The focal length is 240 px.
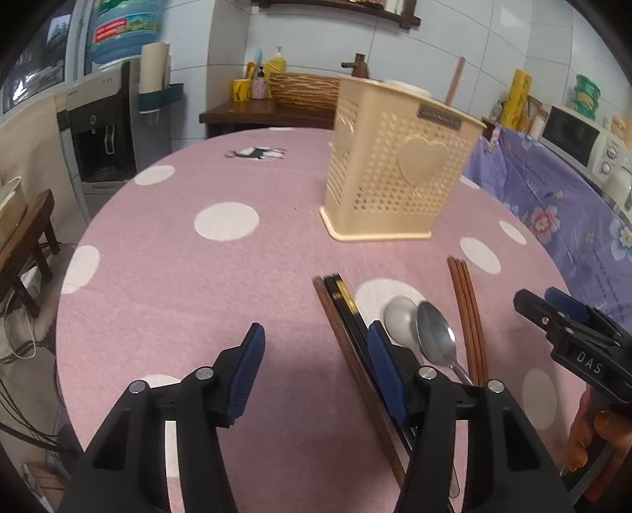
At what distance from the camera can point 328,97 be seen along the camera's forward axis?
25.58 inches

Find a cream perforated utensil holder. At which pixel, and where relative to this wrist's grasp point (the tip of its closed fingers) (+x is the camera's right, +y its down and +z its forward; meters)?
(399,165), offset (0.072, -0.121, 0.060)

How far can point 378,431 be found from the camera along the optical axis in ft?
0.398

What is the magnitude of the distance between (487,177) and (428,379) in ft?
3.070

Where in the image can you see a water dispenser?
(102, 130)

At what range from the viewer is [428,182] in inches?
8.33

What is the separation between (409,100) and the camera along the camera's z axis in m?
0.143

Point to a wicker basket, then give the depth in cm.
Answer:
(304, 88), 63.1 cm

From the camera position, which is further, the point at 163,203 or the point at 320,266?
the point at 163,203

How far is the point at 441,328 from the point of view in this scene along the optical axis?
164mm

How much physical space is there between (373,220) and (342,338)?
0.413 ft

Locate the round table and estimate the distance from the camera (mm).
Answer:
(197, 276), 185 mm

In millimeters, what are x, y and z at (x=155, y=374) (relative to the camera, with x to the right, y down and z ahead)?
(-107, 73, 122)

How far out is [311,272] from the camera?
208 millimetres

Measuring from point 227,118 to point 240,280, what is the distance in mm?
729

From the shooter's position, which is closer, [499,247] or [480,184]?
[499,247]

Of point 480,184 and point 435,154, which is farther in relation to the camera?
point 480,184

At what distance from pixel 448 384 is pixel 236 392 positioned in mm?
74

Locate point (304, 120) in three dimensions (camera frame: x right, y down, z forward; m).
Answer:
(-0.039, -0.459, 0.672)

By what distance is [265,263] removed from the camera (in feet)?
0.679

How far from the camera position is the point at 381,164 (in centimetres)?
18.7
